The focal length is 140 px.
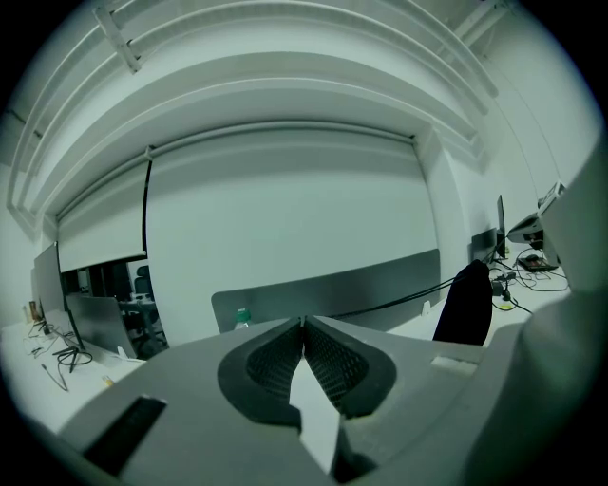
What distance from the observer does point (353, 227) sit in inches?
26.51

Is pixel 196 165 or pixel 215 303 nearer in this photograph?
pixel 215 303

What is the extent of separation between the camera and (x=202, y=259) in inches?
22.10

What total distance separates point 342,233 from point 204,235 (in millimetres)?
631

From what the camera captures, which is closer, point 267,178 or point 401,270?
point 401,270

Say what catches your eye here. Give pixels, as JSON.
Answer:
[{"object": "bag", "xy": [465, 305]}, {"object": "string", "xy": [399, 300]}]

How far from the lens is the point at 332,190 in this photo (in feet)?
2.184

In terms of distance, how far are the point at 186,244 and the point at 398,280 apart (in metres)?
0.860

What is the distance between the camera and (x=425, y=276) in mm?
433

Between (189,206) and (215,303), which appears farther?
(189,206)

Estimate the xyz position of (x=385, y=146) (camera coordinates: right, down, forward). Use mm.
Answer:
(520, -628, 740)

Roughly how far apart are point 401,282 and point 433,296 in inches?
8.88

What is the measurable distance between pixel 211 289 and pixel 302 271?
418 mm

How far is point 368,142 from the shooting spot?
0.720m

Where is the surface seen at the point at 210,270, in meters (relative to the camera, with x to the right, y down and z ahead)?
(-0.411, 0.111, 0.565)

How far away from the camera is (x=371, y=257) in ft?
2.241

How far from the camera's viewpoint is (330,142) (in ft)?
2.227

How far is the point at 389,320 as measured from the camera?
0.403 metres
